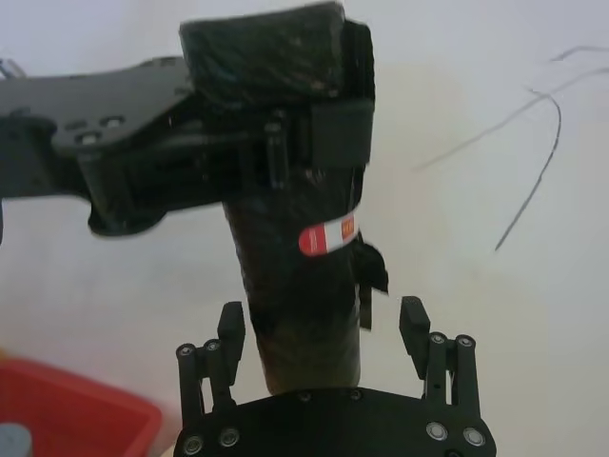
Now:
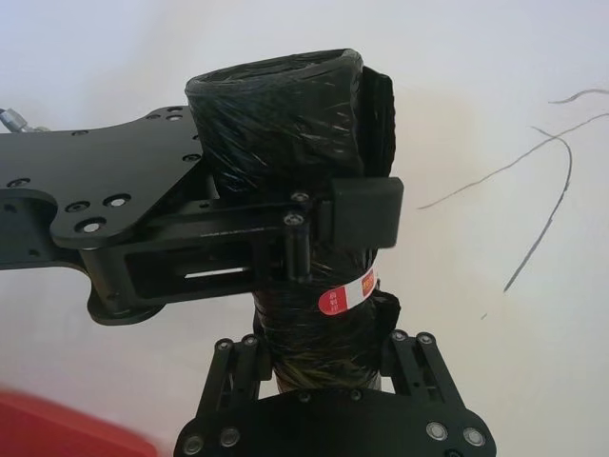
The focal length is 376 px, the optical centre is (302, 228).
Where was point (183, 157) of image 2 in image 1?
[175, 91]
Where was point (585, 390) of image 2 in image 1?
[572, 345]
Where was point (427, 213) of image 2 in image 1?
[420, 174]
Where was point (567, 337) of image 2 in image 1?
[555, 294]
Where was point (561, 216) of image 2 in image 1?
[551, 175]
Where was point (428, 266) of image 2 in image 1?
[421, 226]
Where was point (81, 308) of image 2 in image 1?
[84, 276]
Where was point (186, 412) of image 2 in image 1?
hidden
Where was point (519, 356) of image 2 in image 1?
[509, 314]
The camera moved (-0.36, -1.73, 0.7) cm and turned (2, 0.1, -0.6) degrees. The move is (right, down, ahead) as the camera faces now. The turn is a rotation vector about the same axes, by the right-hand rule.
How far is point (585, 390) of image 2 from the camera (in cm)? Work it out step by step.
Same point in image 1: (572, 345)
Lens distortion: small
Corrected for the turn = (572, 345) rotated by (-2, -0.1, 0.6) degrees = (573, 362)
Disparity in y = 362 − 390 = -28 px
Pixels from centre = 362 − 228 = 134 px
Depth = (focal length × move down − pixels from centre × move ahead) ÷ disparity = (376 × (-1.73) − 134 × 0.7) ÷ (-28) = (-650.48 − 93.8) ÷ (-28) = -744.28 ÷ (-28) = 26.6 cm
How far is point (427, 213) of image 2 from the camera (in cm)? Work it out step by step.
Same point in image 1: (420, 174)
Lens distortion: small
Corrected for the turn = (420, 174) rotated by (-2, -0.1, 0.6) degrees = (419, 189)
Disparity in y = 189 − 213 = -24 px
Pixels from centre = 189 − 228 = -39 px
Depth = (focal length × move down − pixels from centre × move ahead) ÷ disparity = (376 × (-1.73) − (-39) × 0.7) ÷ (-24) = (-650.48 − (-27.3)) ÷ (-24) = -623.18 ÷ (-24) = 26.0 cm
